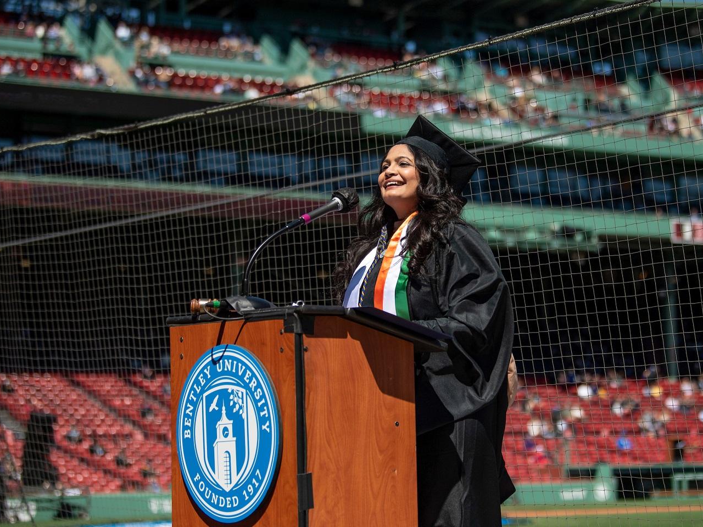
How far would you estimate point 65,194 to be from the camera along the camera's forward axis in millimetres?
13721

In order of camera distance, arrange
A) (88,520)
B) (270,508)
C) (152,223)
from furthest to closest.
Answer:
1. (152,223)
2. (88,520)
3. (270,508)

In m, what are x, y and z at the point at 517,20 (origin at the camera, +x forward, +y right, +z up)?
(26.62, 4.91, 7.19)

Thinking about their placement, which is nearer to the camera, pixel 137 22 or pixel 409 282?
pixel 409 282

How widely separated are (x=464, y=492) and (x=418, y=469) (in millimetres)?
191

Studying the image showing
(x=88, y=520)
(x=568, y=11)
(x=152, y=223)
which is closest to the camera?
(x=88, y=520)

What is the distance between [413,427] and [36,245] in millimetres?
12436

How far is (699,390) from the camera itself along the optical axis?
14.2 metres

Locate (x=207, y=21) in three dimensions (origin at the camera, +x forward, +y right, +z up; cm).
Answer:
(2300, -368, 619)

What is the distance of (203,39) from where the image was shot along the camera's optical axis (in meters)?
21.7

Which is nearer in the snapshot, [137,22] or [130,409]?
[130,409]

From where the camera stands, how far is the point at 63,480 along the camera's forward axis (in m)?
11.6

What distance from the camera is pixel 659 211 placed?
62.9 ft

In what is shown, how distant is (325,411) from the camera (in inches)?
92.9

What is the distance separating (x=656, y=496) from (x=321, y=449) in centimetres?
1271

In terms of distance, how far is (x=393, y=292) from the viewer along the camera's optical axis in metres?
2.92

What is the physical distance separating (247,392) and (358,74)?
294 centimetres

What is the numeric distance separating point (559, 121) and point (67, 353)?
10439 mm

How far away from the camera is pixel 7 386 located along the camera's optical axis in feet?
41.4

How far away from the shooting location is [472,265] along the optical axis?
9.25 feet

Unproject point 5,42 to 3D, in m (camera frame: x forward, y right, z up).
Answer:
(18.43, -7.08, 4.52)

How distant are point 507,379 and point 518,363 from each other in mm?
11868
